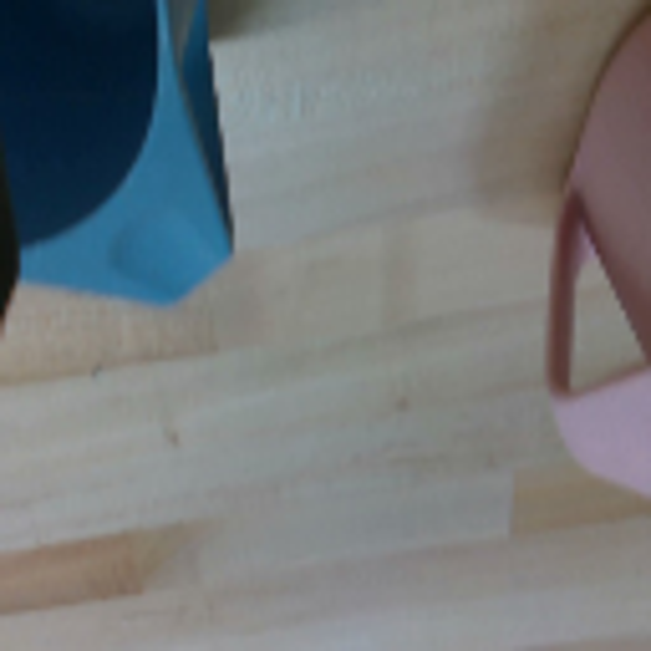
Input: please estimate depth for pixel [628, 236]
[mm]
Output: Estimated at 194 mm.
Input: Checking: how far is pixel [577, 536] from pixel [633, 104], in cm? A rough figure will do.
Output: Somewhere around 17 cm.
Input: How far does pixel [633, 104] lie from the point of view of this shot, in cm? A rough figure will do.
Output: Estimated at 20 cm.
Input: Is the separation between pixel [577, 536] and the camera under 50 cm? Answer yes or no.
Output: yes
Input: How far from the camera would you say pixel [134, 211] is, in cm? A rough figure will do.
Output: I'd estimate 13 cm.
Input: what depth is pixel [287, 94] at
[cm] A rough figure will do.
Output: Its depth is about 22 cm.
